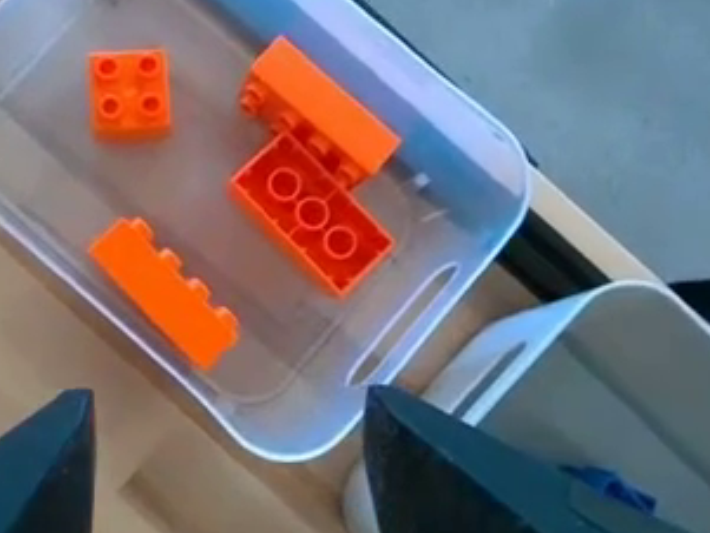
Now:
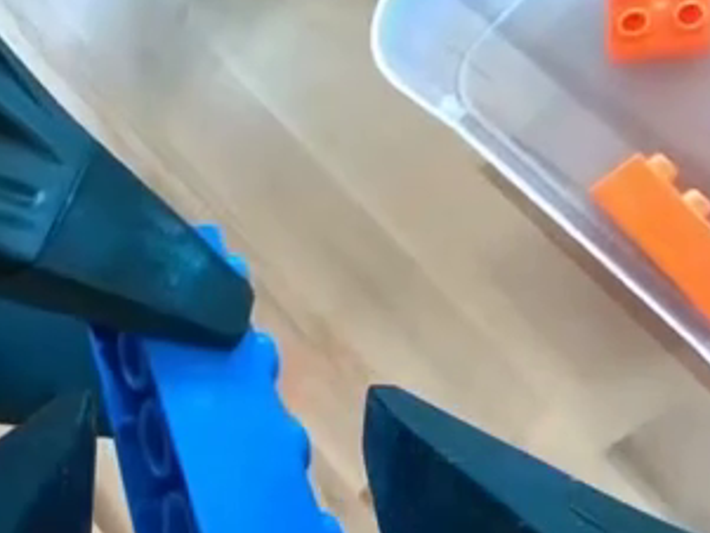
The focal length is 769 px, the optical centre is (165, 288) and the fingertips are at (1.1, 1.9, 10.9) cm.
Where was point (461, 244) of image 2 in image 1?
out of view
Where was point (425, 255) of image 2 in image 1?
out of view
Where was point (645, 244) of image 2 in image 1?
[134, 295]
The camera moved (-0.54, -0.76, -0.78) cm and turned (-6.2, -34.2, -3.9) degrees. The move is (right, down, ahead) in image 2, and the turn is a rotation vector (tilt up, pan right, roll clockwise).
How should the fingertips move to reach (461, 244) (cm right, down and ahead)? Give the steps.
Same point in image 1: out of view, so can't triangulate
Estimated depth: about 32.2 cm
Right of the camera = (x - centre x) * depth / focal length = (461 - 165) * 32.2 / 769 = 12.4 cm
Down from the camera = (y - centre y) * depth / focal length = (244 - 288) * 32.2 / 769 = -1.8 cm
Offset = (right, down, depth) - fingertips = (12.4, -1.8, 32.2) - (1.1, 1.9, 10.9) = (11.3, -3.7, 21.3) cm
If I closed now, would that point be between the fingertips? no
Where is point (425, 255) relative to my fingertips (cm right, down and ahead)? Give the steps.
Same point in image 1: out of view, so can't triangulate
Estimated depth: about 33.0 cm
Right of the camera = (x - centre x) * depth / focal length = (425 - 165) * 33.0 / 769 = 11.2 cm
Down from the camera = (y - centre y) * depth / focal length = (255 - 288) * 33.0 / 769 = -1.4 cm
Offset = (right, down, depth) - fingertips = (11.2, -1.4, 33.0) - (1.1, 1.9, 10.9) = (10.1, -3.3, 22.1) cm
If I closed now, would that point be between the fingertips? no
